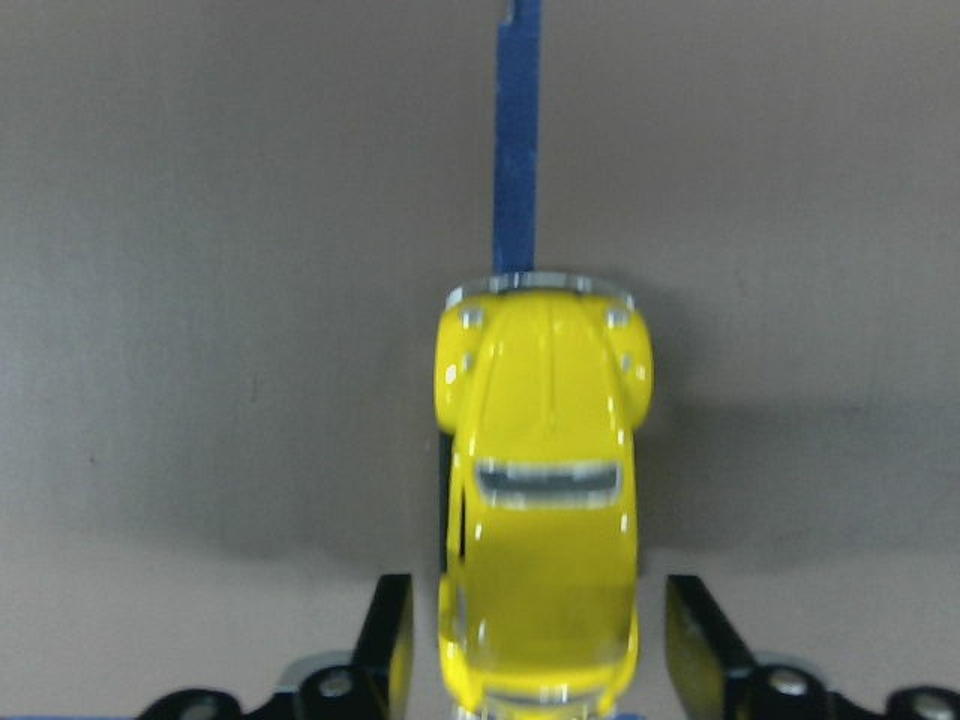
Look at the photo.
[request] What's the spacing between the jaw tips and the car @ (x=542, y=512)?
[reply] I estimate 36mm.
